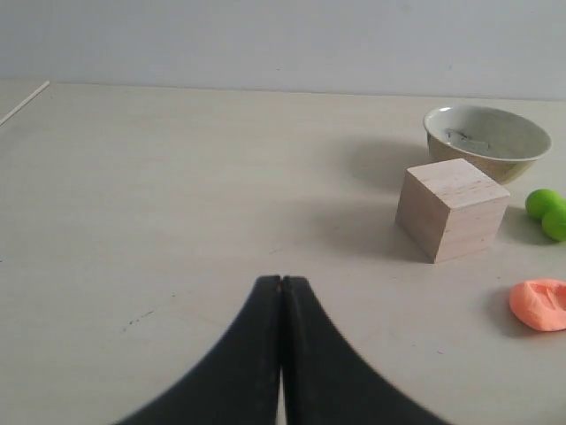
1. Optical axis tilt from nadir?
52 deg
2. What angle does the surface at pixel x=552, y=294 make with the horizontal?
6 deg
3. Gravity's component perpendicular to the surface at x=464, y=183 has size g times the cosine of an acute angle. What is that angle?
1 deg
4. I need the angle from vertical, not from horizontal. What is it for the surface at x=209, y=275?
90 deg
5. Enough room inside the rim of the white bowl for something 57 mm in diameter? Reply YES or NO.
YES
